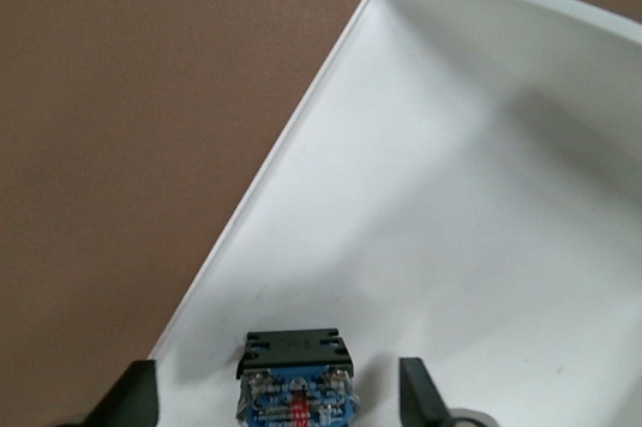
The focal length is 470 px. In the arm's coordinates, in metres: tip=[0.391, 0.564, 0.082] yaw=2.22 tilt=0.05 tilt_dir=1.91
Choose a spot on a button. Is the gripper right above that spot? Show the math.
Button: pixel (295, 406)
Spot straight below the gripper: (278, 372)
Offset right in the picture ~ 0.005 m
Offset up in the picture ~ 0.000 m
Picture right, in the arm's axes = (cos(yaw), sin(yaw)) = (cos(2.22), sin(2.22)) = (-0.605, 0.797)
Picture up, in the arm's axes = (-sin(yaw), cos(yaw)) = (-0.797, -0.605)
Move = offset right * picture right + offset up * picture up = 0.005 * (-0.605, 0.797) + 0.000 * (-0.797, -0.605) = (-0.003, 0.004) m
New position = tip + move = (0.391, 0.564) + (-0.003, 0.004) = (0.388, 0.568) m
Length of the move = sqrt((-0.003)**2 + 0.004**2) = 0.005 m
Lined up (within 0.02 m)? 0.005 < 0.02, so yes
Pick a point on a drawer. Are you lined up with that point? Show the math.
Drawer: pixel (498, 190)
Spot straight below the gripper: (278, 372)
Offset right in the picture ~ 0.082 m
Offset up in the picture ~ 0.062 m
Picture right, in the arm's axes = (cos(yaw), sin(yaw)) = (cos(2.22), sin(2.22)) = (-0.605, 0.797)
Picture up, in the arm's axes = (-sin(yaw), cos(yaw)) = (-0.797, -0.605)
Move = offset right * picture right + offset up * picture up = 0.082 * (-0.605, 0.797) + 0.062 * (-0.797, -0.605) = (-0.099, 0.028) m
New position = tip + move = (0.391, 0.564) + (-0.099, 0.028) = (0.292, 0.592) m
Length of the move = sqrt((-0.099)**2 + 0.028**2) = 0.103 m
Lined up (within 0.02 m)? 0.103 >= 0.02, so no
